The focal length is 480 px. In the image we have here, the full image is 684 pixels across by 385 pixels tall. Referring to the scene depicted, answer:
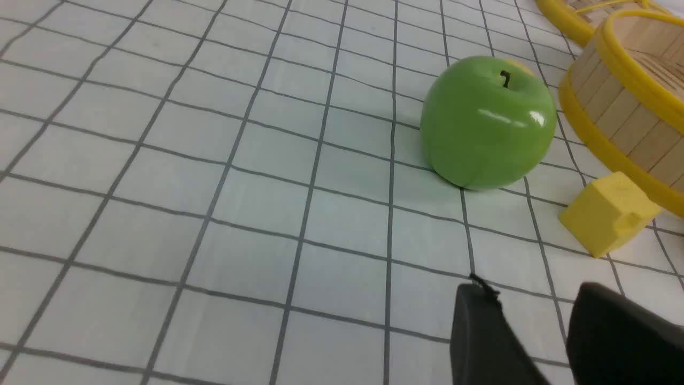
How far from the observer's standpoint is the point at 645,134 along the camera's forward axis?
1.165 ft

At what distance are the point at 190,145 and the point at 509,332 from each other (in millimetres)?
228

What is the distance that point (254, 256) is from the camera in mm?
241

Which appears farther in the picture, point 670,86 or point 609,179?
point 670,86

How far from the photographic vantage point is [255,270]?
0.236 metres

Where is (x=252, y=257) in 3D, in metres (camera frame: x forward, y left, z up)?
(0.241, 0.046, -0.029)

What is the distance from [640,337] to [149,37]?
1.121 ft

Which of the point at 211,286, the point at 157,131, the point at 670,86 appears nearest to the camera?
the point at 211,286

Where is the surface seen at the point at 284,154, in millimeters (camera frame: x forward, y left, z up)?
(295, 38, 27)

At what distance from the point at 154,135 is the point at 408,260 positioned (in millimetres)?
161

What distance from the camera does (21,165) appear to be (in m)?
0.241

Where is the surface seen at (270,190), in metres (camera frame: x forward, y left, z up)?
(0.273, 0.043, 0.005)

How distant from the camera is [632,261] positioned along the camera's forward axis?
0.317 m

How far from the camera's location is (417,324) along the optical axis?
0.792 ft

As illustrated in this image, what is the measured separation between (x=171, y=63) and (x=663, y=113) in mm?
342

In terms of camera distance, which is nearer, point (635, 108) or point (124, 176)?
point (124, 176)

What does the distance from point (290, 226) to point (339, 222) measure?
0.029 meters

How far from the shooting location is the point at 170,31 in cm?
34.9

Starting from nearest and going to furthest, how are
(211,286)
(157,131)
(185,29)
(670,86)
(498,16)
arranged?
(211,286) → (157,131) → (185,29) → (670,86) → (498,16)

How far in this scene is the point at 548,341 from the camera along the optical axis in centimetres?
25.7

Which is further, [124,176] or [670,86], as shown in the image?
[670,86]

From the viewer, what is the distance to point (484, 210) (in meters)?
0.312

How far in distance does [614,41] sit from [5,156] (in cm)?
42.0
